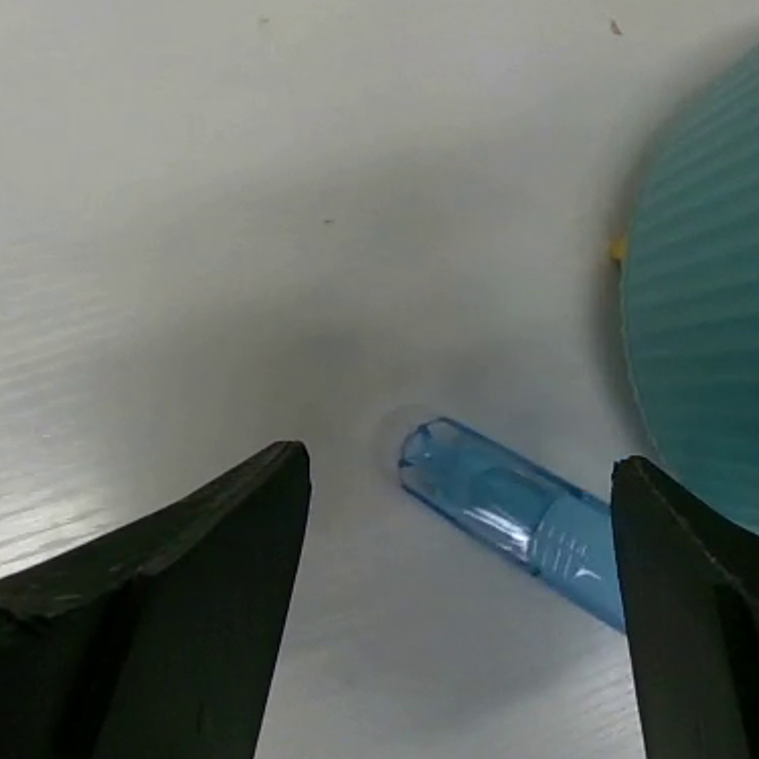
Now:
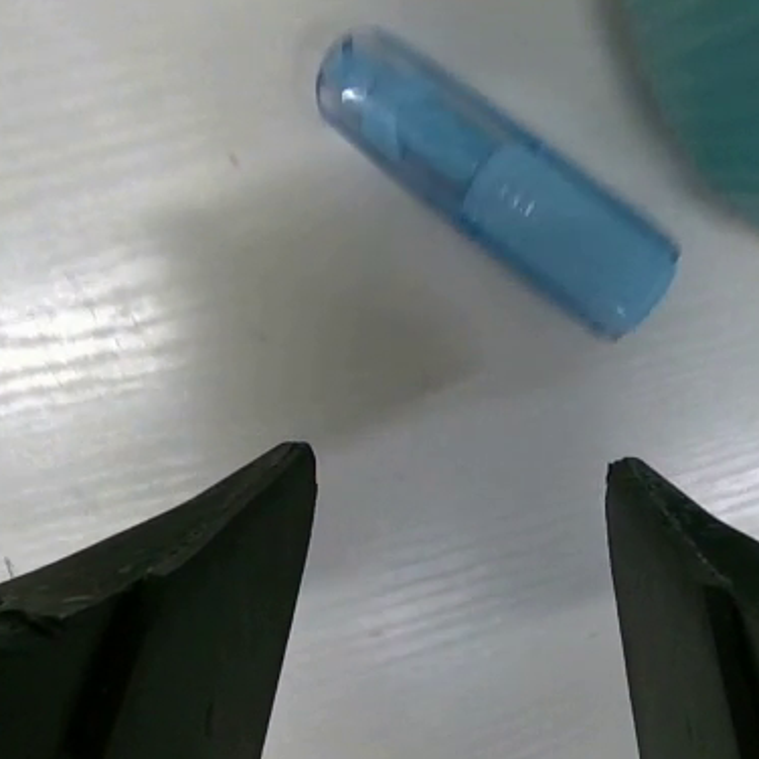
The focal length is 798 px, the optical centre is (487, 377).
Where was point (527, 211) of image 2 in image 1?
[582, 552]
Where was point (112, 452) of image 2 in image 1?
out of view
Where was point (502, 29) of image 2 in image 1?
[540, 396]
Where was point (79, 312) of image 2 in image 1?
hidden
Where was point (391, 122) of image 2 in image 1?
[465, 490]
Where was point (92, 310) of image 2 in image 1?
hidden
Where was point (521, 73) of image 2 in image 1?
[557, 429]
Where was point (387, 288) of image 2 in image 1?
[458, 622]
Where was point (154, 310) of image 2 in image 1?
hidden
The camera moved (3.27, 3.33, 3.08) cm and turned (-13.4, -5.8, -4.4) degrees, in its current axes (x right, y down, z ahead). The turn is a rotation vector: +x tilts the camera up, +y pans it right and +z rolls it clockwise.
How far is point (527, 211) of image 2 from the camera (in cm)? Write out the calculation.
Same point in image 1: (582, 552)
Lens distortion: small
Without the rotation = (582, 552) rotated by (13.4, 5.8, 4.4) degrees = (656, 374)
Shift in y = 374 - 211 = 163 px
Pixels from centre = 374 - 377 = -3 px
Depth = (focal length * move down - pixels from centre * move ahead) / shift = (798 * 3.33 - (-3) * 3.08) / 163 = (2657.34 - (-9.24)) / 163 = 2666.58 / 163 = 16.4 cm
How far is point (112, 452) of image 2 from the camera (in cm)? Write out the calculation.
Same point in image 1: out of view, so can't triangulate
Depth ~ 17.1 cm
